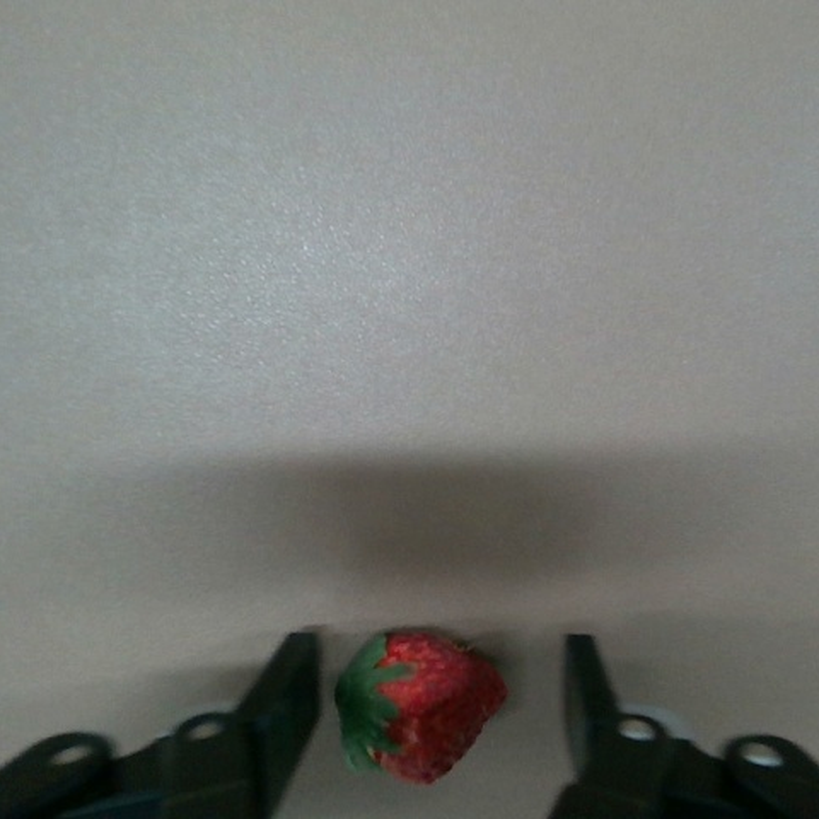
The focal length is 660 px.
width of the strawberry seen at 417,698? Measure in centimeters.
around 3.2 cm

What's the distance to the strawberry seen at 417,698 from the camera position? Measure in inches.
around 5.5 in

